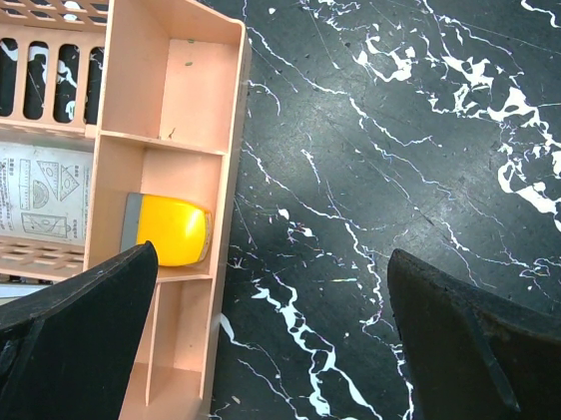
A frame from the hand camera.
estimated depth of point (107, 221)	8.7 in
estimated depth of point (451, 2)	10.8 in
point (85, 187) range from camera	10.8 in
point (438, 321) camera depth	4.0 in
point (251, 213) distance from viewpoint	11.4 in
point (168, 161) distance from lens	10.3 in
